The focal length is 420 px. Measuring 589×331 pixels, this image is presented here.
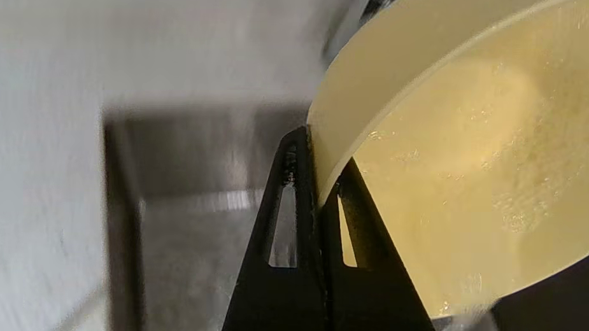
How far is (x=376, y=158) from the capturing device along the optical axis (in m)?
0.17

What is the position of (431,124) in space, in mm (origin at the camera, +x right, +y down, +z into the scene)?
(55, -16, 169)

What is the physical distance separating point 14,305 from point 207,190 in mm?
289

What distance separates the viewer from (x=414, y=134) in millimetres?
169

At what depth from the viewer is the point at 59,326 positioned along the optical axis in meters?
0.27

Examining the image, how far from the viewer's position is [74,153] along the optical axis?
0.33m

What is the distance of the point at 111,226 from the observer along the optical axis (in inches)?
12.45

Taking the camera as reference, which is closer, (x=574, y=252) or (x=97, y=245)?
(x=574, y=252)

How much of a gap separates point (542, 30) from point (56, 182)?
0.33 metres

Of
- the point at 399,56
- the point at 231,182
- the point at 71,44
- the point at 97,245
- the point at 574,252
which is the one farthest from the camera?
the point at 231,182

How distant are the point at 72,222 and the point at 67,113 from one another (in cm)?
10.3

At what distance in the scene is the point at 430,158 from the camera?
0.17 m

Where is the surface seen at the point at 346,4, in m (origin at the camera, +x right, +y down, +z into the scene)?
(0.058, -0.184, 0.477)

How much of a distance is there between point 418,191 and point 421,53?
93 mm

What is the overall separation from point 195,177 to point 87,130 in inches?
6.76

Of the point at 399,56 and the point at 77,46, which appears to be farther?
the point at 77,46

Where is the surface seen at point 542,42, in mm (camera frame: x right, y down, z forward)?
(84, -41, 143)

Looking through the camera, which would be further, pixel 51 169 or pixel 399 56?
pixel 51 169

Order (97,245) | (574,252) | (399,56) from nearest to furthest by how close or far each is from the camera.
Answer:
(399,56) < (574,252) < (97,245)

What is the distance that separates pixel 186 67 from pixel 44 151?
158 millimetres

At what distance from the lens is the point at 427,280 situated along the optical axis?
164 mm

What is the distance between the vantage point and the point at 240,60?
0.44 m

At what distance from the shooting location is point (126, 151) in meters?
0.41
